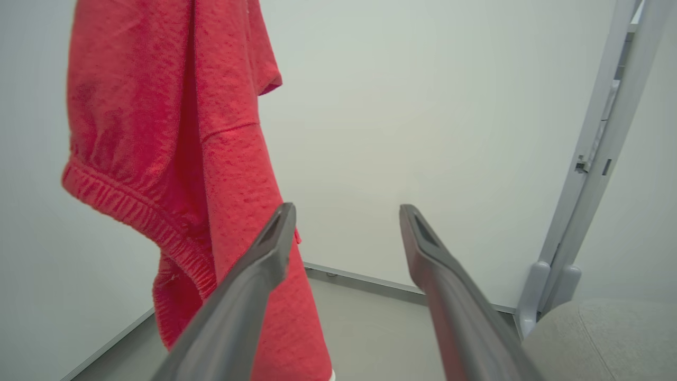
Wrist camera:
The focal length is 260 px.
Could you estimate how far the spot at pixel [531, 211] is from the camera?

Approximately 61.4 cm.

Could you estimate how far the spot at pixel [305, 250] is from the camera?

Approximately 89.7 cm.

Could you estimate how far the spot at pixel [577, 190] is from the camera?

Approximately 56.6 cm.

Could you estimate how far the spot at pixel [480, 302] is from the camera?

Approximately 6.6 cm.

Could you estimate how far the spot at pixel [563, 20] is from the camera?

Approximately 46.2 cm.

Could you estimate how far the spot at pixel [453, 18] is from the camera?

Approximately 51.6 cm.

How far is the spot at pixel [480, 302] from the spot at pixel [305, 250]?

Approximately 85.2 cm.

